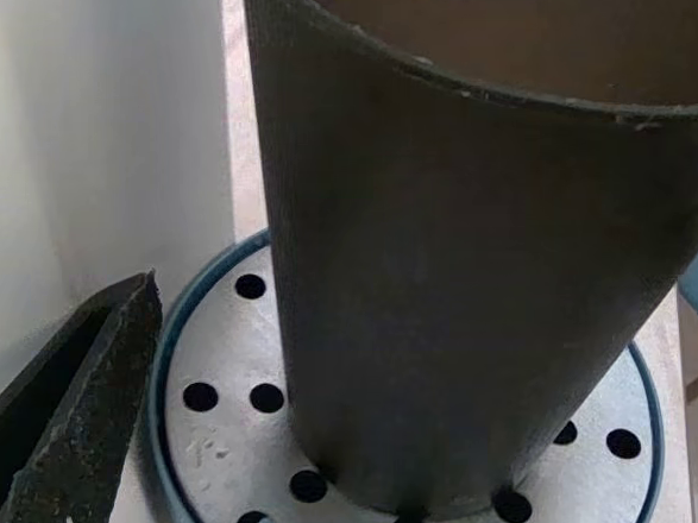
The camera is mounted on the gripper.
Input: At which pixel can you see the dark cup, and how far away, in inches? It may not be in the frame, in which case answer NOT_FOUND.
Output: x=494, y=250, 3.5 in
